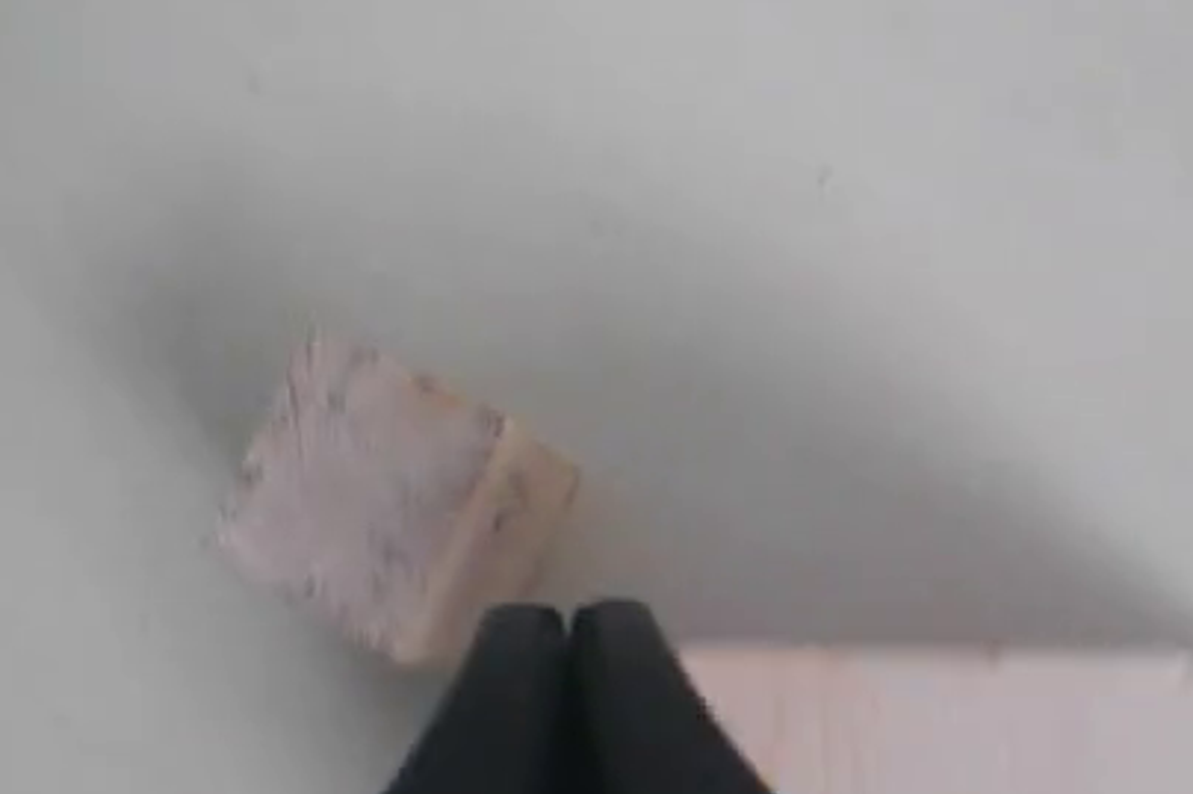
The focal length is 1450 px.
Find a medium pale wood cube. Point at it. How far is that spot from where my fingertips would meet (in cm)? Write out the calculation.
Where the fingertips would meet: at (568, 720), depth ≈ 12.0 cm
Medium pale wood cube: at (400, 512), depth ≈ 22.3 cm
Forward = object depth − fingertip depth = 22.3 − 12.0 = 10.3 cm
Right of the fingertips ≈ -2.4 cm
Down from the fingertips ≈ -0.3 cm
Distance = √(forward² + right² + down²) = √(10.3² + (-2.4)² + (-0.3)²) = 10.6 cm
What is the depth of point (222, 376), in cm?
28.8
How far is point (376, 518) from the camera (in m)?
0.224
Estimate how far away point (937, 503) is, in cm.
23.9
